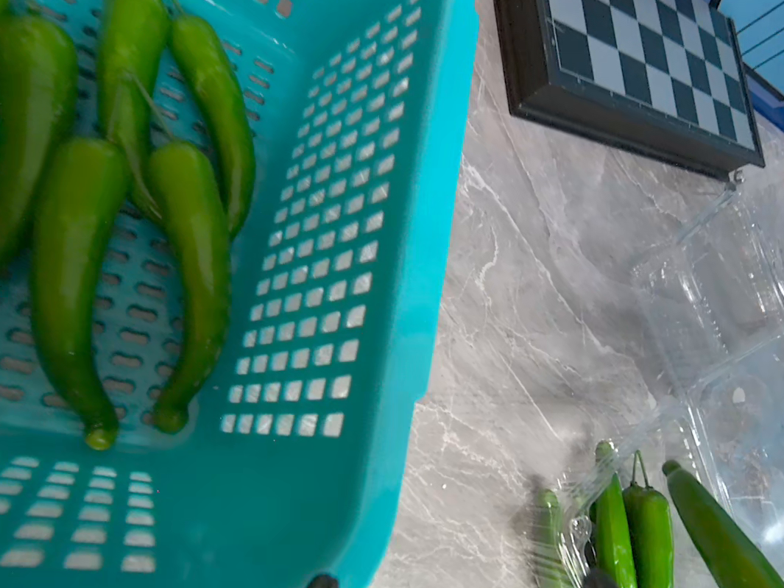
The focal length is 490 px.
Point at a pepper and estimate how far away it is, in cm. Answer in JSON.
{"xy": [89, 177], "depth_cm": 16.7}
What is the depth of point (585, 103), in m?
0.347
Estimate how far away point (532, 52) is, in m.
0.338
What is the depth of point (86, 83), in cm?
19.7
